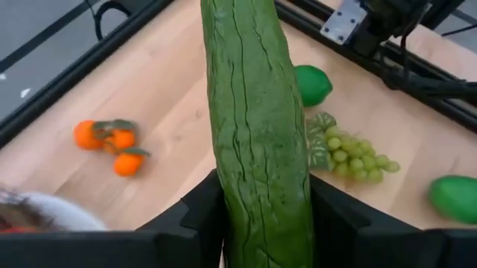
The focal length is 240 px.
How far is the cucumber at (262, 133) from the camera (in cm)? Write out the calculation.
Actual span: about 3.3 cm
Opposite edges: (212, 138), (304, 129)
Span in pixels = sqrt((304 - 212)^2 + (138 - 129)^2) = 92 px
Distance = focal length * actual span / span in pixels = 240 * 3.3 / 92 = 8.6 cm
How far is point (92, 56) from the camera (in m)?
0.41
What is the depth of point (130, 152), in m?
0.33
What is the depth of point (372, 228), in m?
0.06
